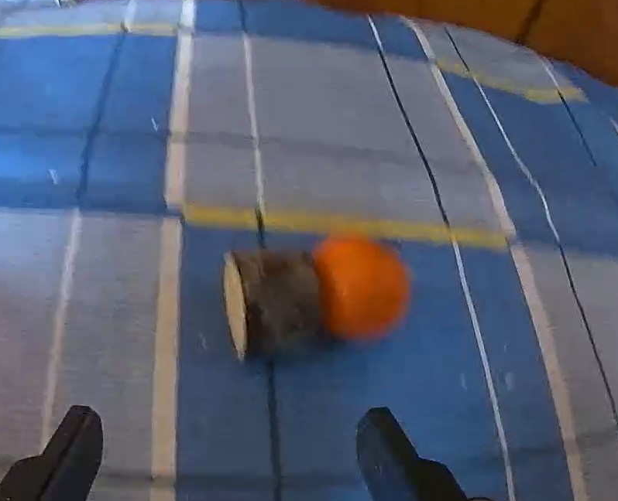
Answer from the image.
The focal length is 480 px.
whether the spot at pixel column 396, row 395 is farther from the viewer than the spot at pixel column 369, row 117
(Y/N)
N.
How far is the spot at pixel column 224, row 451 from me, looking through this camera?
Approximately 14.3 centimetres.
What distance separates the spot at pixel column 94, row 366 from the camera?
Approximately 14.7 centimetres.
Let me know the depth of the spot at pixel column 502, row 312.
Approximately 21.0 centimetres.
Depth of the spot at pixel column 513, row 194 from the viewer?
Approximately 26.0 centimetres.
Range to the spot at pixel column 534, row 219?
Approximately 25.4 centimetres.
